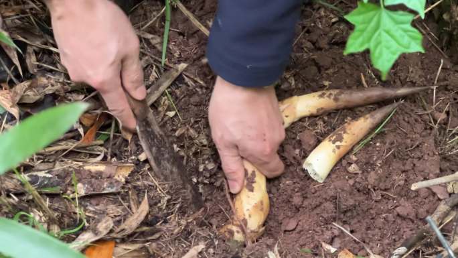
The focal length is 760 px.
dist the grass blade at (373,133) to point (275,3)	243 millimetres
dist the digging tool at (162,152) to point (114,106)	89 millimetres
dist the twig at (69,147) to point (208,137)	180 millimetres
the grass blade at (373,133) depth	988 millimetres
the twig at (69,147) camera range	929 millimetres
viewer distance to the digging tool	956 millimetres
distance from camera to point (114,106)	913 millimetres
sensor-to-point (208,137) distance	993 millimetres
